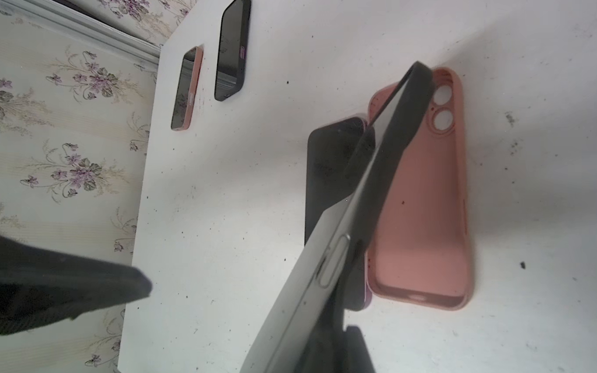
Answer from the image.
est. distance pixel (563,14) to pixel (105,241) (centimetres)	85.2
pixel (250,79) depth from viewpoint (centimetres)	42.0
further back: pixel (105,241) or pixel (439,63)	pixel (105,241)
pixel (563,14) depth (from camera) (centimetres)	14.8
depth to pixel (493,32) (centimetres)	17.7
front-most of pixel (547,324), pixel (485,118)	pixel (547,324)
